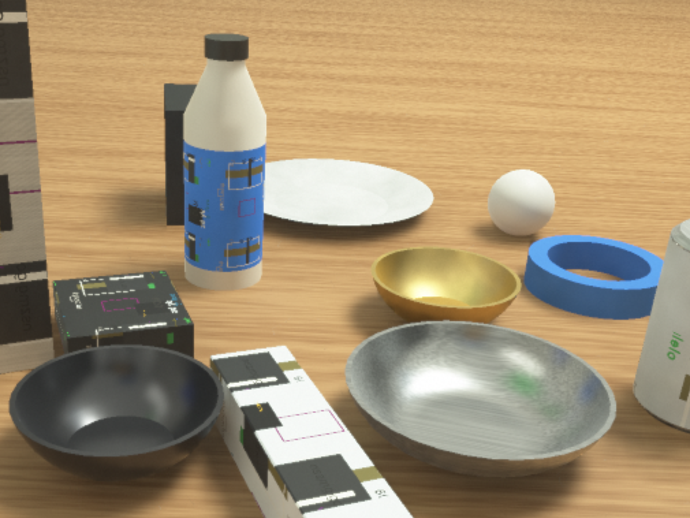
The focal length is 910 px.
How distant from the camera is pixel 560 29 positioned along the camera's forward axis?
6.379ft

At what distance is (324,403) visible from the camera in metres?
0.456

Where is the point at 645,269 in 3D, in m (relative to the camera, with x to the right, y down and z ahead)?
(0.229, 0.009, 0.707)

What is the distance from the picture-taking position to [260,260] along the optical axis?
0.675 m

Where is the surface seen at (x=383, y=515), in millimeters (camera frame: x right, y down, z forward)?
(16, 108, 378)

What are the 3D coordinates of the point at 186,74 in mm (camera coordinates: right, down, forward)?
(-230, -266, 1324)

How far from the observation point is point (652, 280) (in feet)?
2.202

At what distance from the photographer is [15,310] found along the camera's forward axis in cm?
52.0

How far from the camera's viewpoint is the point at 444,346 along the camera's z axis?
55.9 centimetres

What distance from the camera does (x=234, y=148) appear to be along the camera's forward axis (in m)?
0.621

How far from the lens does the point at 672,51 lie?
177.1cm

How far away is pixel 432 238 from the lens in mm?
786

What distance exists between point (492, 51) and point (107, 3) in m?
0.814
